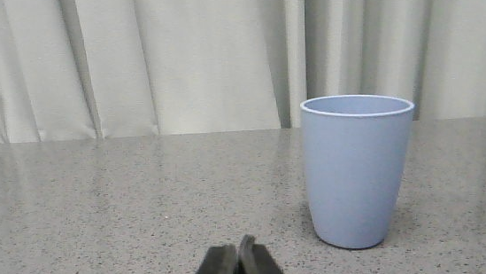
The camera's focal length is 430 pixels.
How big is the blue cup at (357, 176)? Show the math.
Real size ≈ 12.1 cm
Edge pixels: (357, 95), (357, 248)
Size in pixels = 248 - 95 = 153 px
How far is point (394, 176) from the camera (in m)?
0.305
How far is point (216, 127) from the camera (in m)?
0.683
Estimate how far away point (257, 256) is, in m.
0.110
